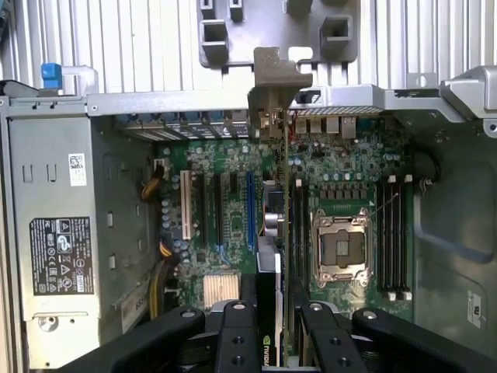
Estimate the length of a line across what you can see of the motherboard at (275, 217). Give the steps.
Actual size ~ 31.7 cm
Edge pixels: (162, 216), (412, 219)
Size in pixels = sqrt((412 - 162)**2 + (219 - 216)**2) = 250 px
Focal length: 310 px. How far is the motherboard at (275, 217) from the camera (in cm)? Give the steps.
Distance from the camera = focal length * actual size / size in pixels = 310 * 31.7 / 250 = 39.3 cm
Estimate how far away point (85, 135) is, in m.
0.24
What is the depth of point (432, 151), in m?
0.34
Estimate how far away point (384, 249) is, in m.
0.39
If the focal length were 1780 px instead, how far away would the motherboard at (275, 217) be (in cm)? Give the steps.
Distance from the camera = focal length * actual size / size in pixels = 1780 * 31.7 / 250 = 225.7 cm
